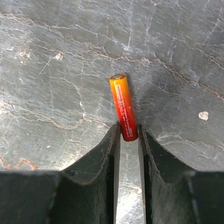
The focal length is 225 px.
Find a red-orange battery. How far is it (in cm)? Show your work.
Position in the image: (123, 108)
Edges: (117, 74), (130, 141)
Span in pixels = √((130 − 117)² + (141 − 74)²) = 68 px
Actual span ≈ 4.5 cm
Depth = focal length × actual span / span in pixels = 225 × 4.5 / 68 = 14.9 cm
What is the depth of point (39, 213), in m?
0.031
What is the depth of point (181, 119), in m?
0.148
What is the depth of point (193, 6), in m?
0.120
